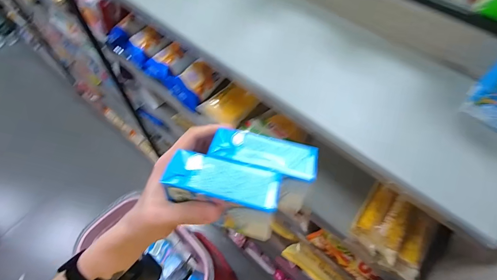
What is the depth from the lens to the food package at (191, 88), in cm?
66.0
